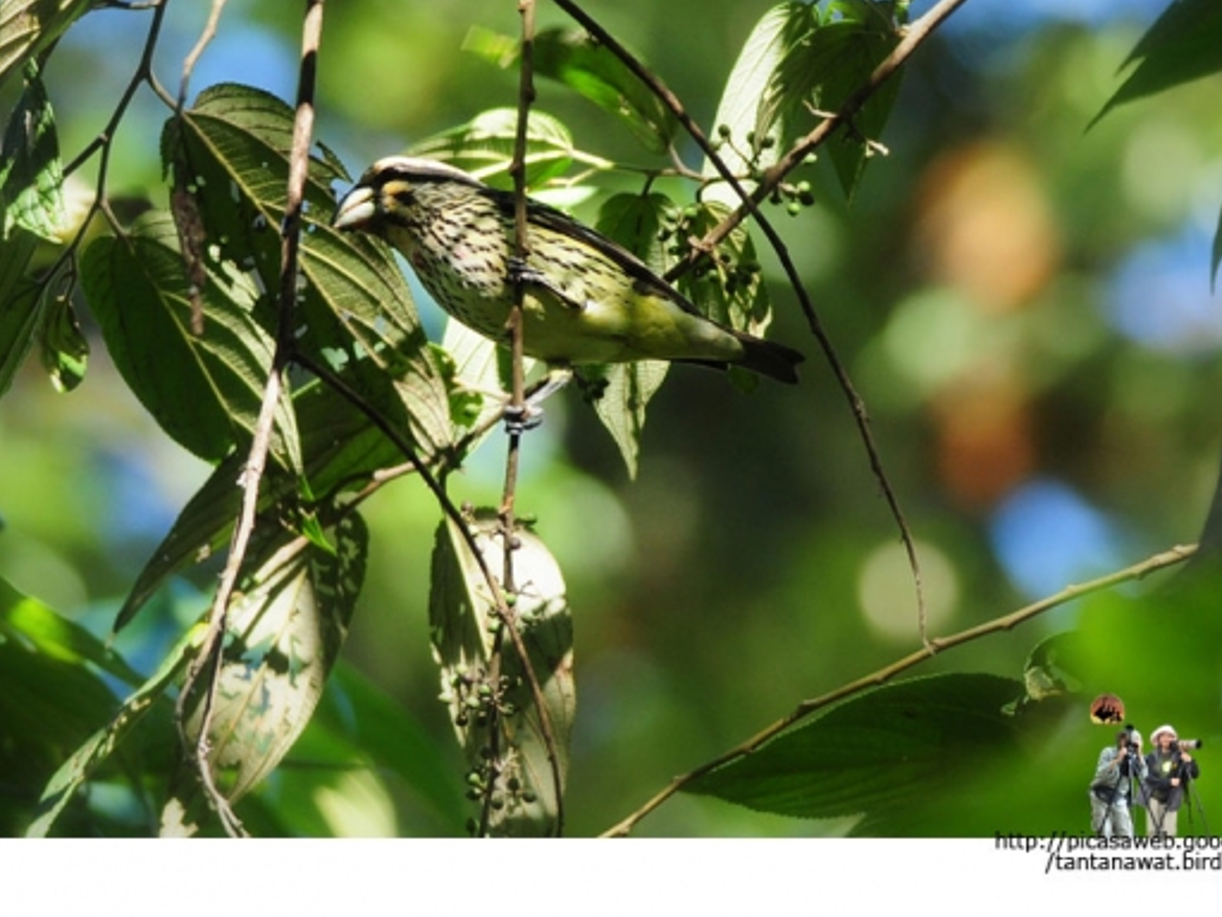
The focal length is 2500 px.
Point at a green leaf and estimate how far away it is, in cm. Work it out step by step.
Pixel: (330, 261)
Edge pixels: (196, 99), (449, 438)
Size in pixels = sqrt((449 - 196)^2 + (438 - 99)^2) = 423 px
Physical size: about 16.8 cm
Depth = focal length * physical size / size in pixels = 2500 * 16.8 / 423 = 99.3 cm
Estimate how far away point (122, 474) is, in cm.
148.0
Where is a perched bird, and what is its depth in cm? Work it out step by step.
Pixel: (554, 273)
Edge pixels: (349, 192), (793, 383)
Size in pixels = sqrt((793 - 349)^2 + (383 - 192)^2) = 483 px
Physical size: about 20.9 cm
Depth = focal length * physical size / size in pixels = 2500 * 20.9 / 483 = 108.2 cm
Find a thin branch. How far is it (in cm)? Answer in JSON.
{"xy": [292, 256], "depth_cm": 89.6}
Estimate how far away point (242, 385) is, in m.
0.99
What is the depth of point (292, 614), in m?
1.04
